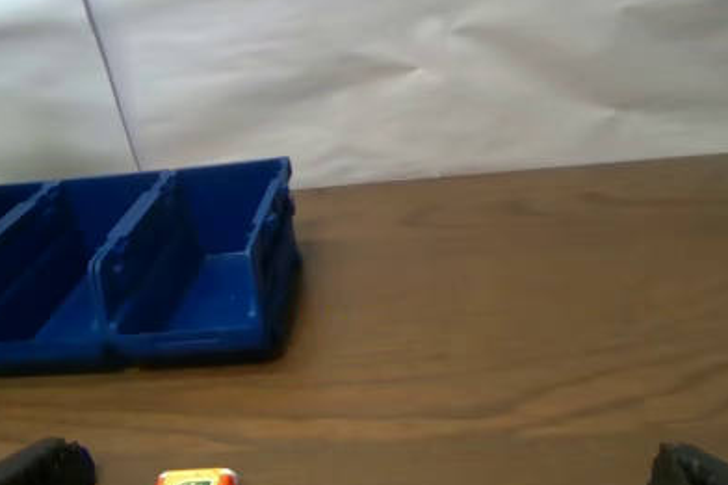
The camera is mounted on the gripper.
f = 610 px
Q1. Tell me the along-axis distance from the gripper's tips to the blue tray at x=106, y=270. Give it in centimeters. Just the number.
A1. 24.8

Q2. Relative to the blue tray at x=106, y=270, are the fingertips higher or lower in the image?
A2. lower

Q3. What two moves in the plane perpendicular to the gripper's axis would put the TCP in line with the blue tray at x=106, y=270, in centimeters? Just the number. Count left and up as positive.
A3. (16.9, -10.9)

